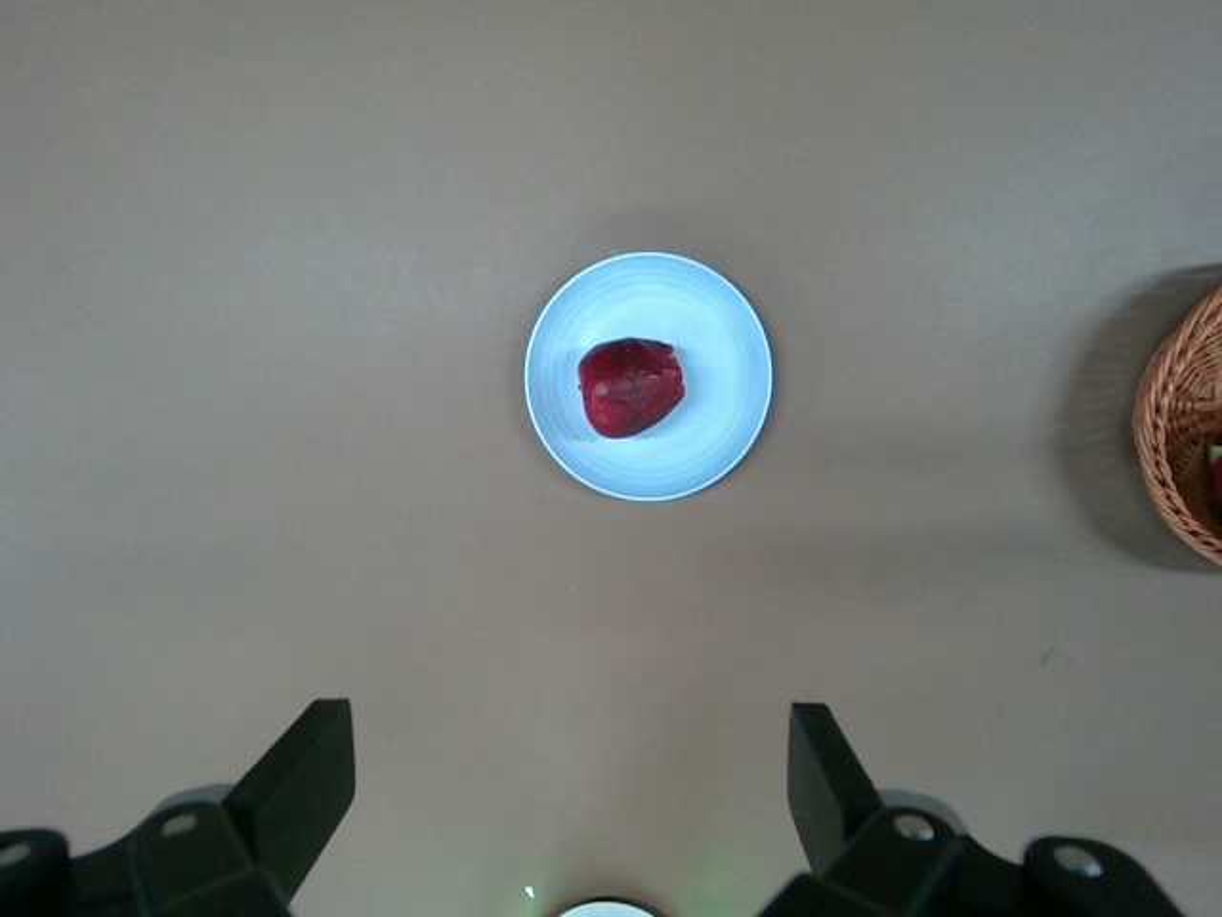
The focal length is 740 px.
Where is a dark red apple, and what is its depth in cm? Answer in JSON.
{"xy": [631, 377], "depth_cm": 54.6}
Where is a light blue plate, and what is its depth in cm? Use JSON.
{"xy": [642, 295], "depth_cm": 60.1}
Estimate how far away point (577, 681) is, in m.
0.663
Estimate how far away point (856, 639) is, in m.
0.639
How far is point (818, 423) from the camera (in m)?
0.614
